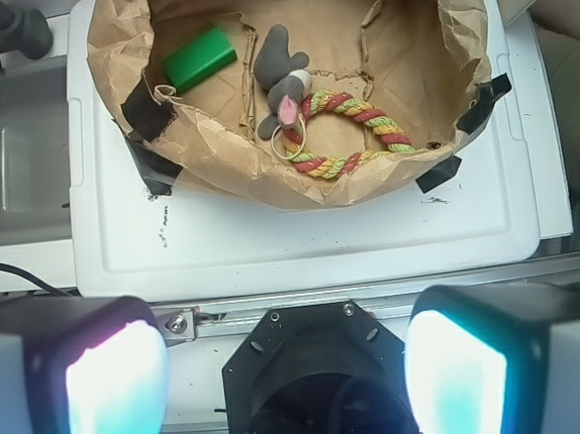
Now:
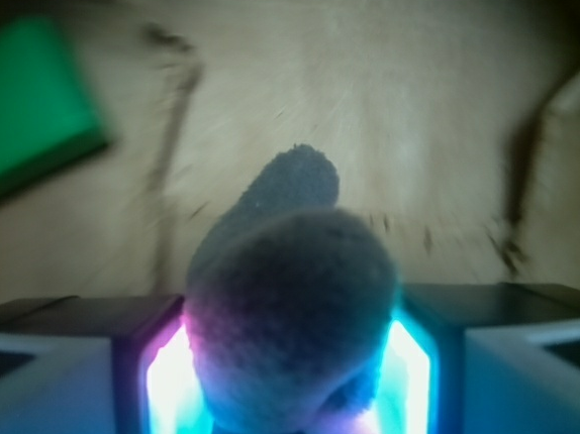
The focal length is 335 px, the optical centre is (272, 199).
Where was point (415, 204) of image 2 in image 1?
[329, 55]
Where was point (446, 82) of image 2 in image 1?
[335, 14]
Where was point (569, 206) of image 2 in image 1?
[389, 47]
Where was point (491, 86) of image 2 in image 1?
[353, 12]
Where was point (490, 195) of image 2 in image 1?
[357, 48]
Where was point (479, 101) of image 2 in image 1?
[349, 18]
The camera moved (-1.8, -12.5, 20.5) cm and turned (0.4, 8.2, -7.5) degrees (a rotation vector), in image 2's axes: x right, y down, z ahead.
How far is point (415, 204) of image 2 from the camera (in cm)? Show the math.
Match in image 1: (329, 55)
Lens distortion: small
Corrected for the turn = (329, 55) rotated by (-0.4, -8.2, 7.5) degrees = (298, 66)
Shift in y = 66 - 204 = -138 px
Pixels from centre = 66 - 199 = -133 px
Depth = (focal length · move down - pixels from centre · move ahead) / shift = (335 · (-12.5) - (-133) · 20.5) / (-138) = (-4187.5 - (-2726.5)) / (-138) = -1461 / (-138) = 10.6 cm
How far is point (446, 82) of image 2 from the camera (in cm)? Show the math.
Match in image 1: (335, 14)
Lens distortion: small
Corrected for the turn = (335, 14) rotated by (-0.4, -8.2, 7.5) degrees = (309, 27)
Shift in x = 309 - 446 = -137 px
Pixels from centre = 309 - 272 = 37 px
Depth = (focal length · move right - pixels from centre · move ahead) / shift = (335 · (-1.8) - 37 · 20.5) / (-137) = (-603 - 758.5) / (-137) = -1361.5 / (-137) = 9.9 cm
